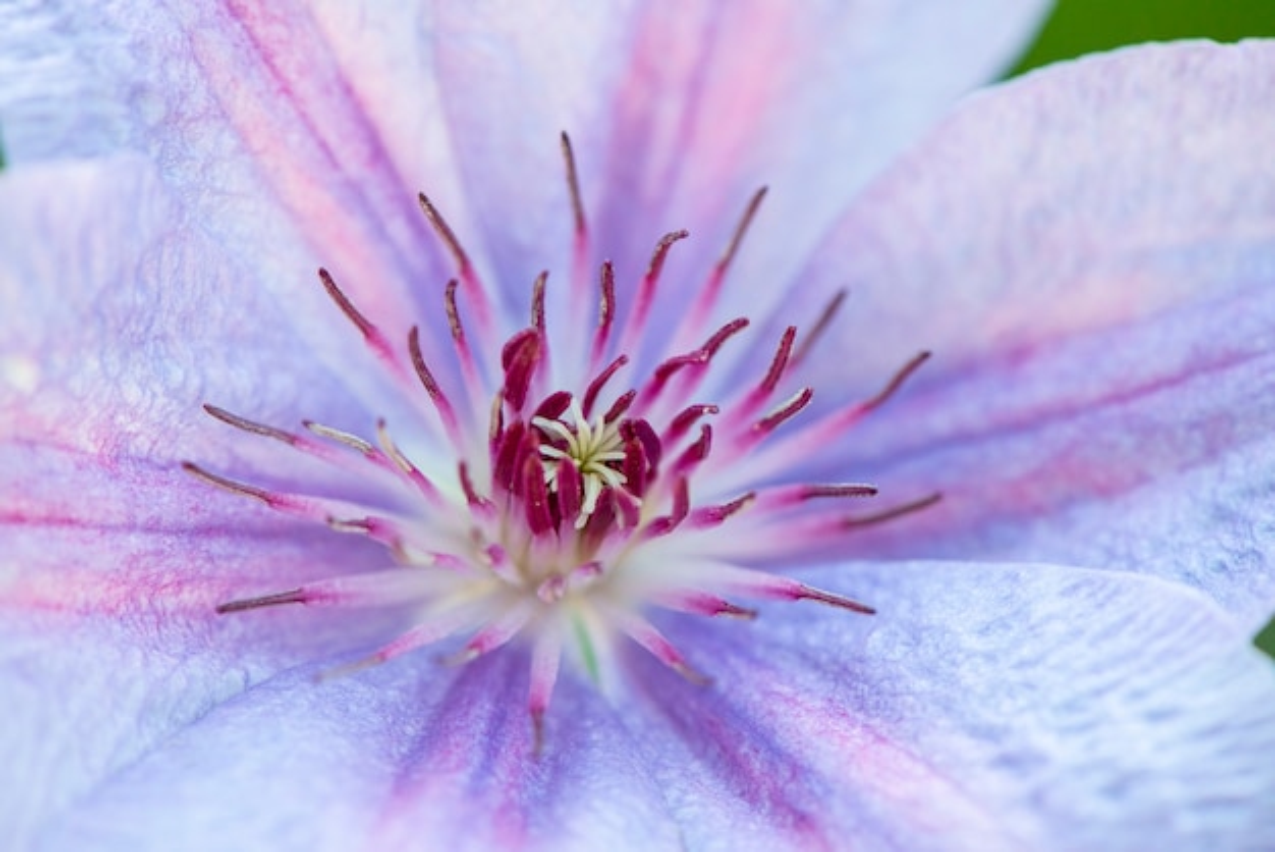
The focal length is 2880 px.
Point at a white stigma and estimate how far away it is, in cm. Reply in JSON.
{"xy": [583, 455], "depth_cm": 15.7}
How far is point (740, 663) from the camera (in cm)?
15.9
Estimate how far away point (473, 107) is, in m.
0.165
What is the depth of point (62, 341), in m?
0.141
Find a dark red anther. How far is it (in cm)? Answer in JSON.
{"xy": [603, 310], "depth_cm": 15.8}
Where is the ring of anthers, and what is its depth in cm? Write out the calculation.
Pixel: (575, 471)
Endpoints: (190, 471), (935, 496)
Span in pixels = √((935 - 190)² + (496 - 471)²) = 745 px
Actual span ≈ 4.1 cm
Distance from the camera = focal length × actual span / span in pixels = 2880 × 4.1 / 745 = 15.8 cm
